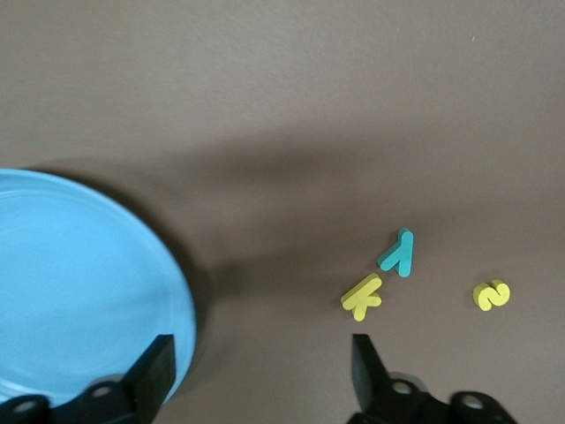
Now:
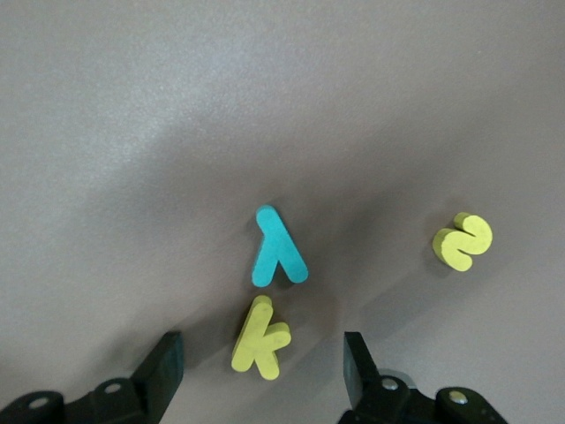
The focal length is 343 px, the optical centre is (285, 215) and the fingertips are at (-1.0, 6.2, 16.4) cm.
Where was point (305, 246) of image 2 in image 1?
[415, 259]
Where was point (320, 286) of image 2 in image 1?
[409, 283]
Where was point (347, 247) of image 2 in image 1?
[433, 270]
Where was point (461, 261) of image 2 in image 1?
[485, 305]
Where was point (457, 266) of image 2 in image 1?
[482, 306]
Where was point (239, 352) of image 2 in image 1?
[351, 298]
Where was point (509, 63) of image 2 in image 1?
out of view
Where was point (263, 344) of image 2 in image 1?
[365, 300]
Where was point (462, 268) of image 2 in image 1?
[484, 308]
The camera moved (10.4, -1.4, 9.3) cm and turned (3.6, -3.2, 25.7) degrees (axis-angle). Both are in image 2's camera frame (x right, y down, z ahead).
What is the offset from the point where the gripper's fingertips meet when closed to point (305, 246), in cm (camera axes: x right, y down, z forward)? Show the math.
Same point in image 1: (415, 259)
Lens distortion: small
With the camera's turn undone = (415, 259) rotated by (-3.6, 3.2, -25.7) degrees = (449, 215)
Shift in x = 449 - 305 = 144 px
Pixels from centre = 449 - 285 = 164 px
Depth = (focal length * move right - pixels from centre * move ahead) / shift = (343 * 10.4 - 164 * 9.3) / 144 = (3567.2 - 1525.2) / 144 = 2042 / 144 = 14.2 cm
Right of the camera = (x - centre x) * depth / focal length = (305 - 285) * 14.2 / 343 = 0.8 cm
Down from the camera = (y - centre y) * depth / focal length = (246 - 215) * 14.2 / 343 = 1.3 cm
From the fingertips = (right, down, depth) - fingertips = (0.8, 1.3, 14.2) - (-1.0, 6.2, 16.4) = (1.8, -4.9, -2.2) cm
Between the fingers? no
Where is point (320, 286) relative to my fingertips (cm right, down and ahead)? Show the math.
Same point in image 1: (409, 283)
Lens distortion: small
With the camera's turn undone = (409, 283) rotated by (-3.6, 3.2, -25.7) degrees = (455, 240)
Shift in x = 455 - 320 = 135 px
Pixels from centre = 455 - 285 = 170 px
Depth = (focal length * move right - pixels from centre * move ahead) / shift = (343 * 10.4 - 170 * 9.3) / 135 = (3567.2 - 1581) / 135 = 1986.2 / 135 = 14.7 cm
Right of the camera = (x - centre x) * depth / focal length = (320 - 285) * 14.7 / 343 = 1.5 cm
Down from the camera = (y - centre y) * depth / focal length = (286 - 215) * 14.7 / 343 = 3.0 cm
From the fingertips = (right, down, depth) - fingertips = (1.5, 3.0, 14.7) - (-1.0, 6.2, 16.4) = (2.5, -3.2, -1.7) cm
Between the fingers? no
